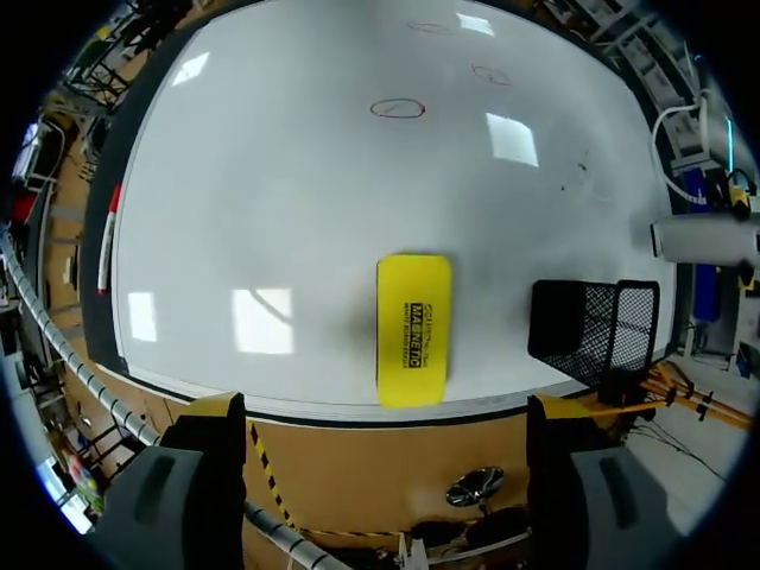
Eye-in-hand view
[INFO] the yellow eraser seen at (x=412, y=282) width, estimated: 4.8 centimeters
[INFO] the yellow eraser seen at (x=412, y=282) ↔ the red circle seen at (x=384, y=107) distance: 15.8 centimeters
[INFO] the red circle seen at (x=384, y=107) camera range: 17.9 centimeters
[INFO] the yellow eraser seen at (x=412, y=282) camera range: 16.4 centimeters
